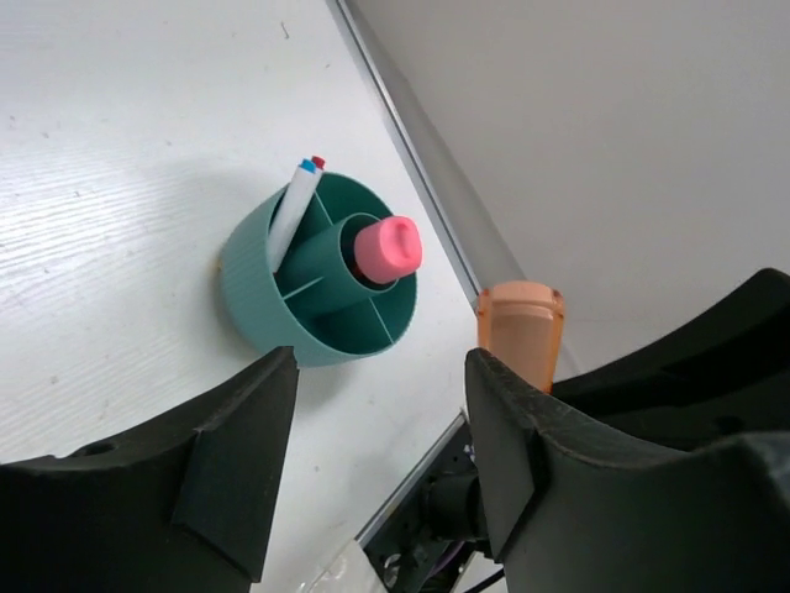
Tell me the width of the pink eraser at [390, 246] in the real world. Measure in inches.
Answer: Maybe 1.9 inches.
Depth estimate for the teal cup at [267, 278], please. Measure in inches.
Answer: It's 12.8 inches away.
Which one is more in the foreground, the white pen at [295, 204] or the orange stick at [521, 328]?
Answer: The orange stick is closer to the camera.
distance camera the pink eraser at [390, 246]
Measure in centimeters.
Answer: 32.8 centimeters or so.
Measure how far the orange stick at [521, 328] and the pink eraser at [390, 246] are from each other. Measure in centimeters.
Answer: Close to 18.5 centimeters.
